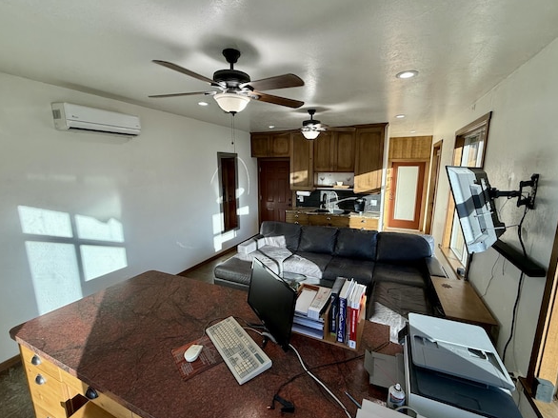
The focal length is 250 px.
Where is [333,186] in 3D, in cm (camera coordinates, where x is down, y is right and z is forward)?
(-47, 115, 512)

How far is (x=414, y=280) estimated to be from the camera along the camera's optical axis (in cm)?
280

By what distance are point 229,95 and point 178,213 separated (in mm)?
2625

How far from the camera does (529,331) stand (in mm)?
1348

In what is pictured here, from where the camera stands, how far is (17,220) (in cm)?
221

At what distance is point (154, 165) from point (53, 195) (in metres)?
1.23

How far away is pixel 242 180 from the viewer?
17.8 ft

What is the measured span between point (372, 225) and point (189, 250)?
10.7 ft

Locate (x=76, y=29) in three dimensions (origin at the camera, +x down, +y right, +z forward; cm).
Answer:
(-101, -113, 143)

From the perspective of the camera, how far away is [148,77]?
2.21m

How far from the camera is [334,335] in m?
1.25

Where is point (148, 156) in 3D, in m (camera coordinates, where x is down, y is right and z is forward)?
(-0.70, -1.75, 3.38)

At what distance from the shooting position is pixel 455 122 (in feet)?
11.4

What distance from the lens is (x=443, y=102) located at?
9.51 feet

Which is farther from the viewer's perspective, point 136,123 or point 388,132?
point 388,132

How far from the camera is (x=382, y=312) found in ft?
7.22

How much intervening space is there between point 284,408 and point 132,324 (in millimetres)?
996

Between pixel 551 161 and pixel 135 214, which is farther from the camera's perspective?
pixel 135 214

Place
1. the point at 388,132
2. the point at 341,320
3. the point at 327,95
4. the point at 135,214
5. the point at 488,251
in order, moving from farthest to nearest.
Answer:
1. the point at 388,132
2. the point at 135,214
3. the point at 327,95
4. the point at 488,251
5. the point at 341,320

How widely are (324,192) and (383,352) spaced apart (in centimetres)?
433

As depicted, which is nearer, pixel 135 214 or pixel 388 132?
pixel 135 214

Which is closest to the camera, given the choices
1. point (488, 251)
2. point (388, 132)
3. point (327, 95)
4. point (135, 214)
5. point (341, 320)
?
point (341, 320)

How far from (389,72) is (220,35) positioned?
1372 millimetres
